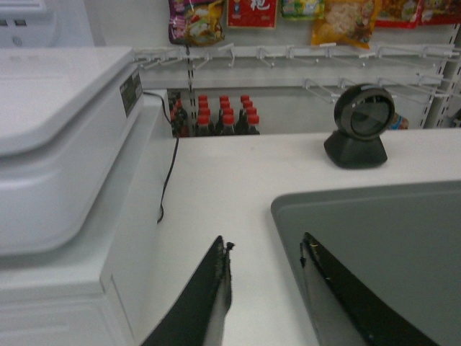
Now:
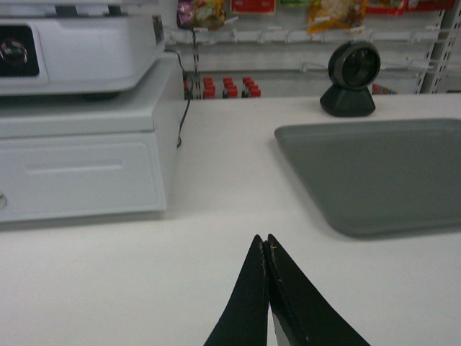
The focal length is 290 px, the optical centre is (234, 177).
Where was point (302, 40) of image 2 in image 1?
[304, 55]
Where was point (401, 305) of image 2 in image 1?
out of view
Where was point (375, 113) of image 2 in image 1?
[387, 162]
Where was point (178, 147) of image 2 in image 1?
[159, 223]
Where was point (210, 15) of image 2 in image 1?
[205, 30]
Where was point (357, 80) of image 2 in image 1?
[367, 129]
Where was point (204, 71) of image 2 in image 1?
[199, 87]
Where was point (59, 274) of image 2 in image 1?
out of view
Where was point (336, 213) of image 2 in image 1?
out of view
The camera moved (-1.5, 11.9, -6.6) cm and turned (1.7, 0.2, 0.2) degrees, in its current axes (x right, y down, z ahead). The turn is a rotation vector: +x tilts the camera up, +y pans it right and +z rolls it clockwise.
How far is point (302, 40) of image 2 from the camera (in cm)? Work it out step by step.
In image 1: (304, 55)
Lens distortion: small
Without the rotation = (304, 55) rotated by (-1.7, -0.2, -0.2) degrees = (302, 65)
Parallax in y = 65 - 40 = 25 px
Pixels from centre = 65 - 177 = -112 px
Depth = (focal length × move down - pixels from centre × move ahead) / parallax = (290 × 11.9 - (-112) × (-6.6)) / 25 = (3451 - 739.2) / 25 = 2711.8 / 25 = 108.5 cm
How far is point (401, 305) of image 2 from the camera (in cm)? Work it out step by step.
In image 1: out of view, so can't triangulate
Depth by eye ≈ 20.8 cm
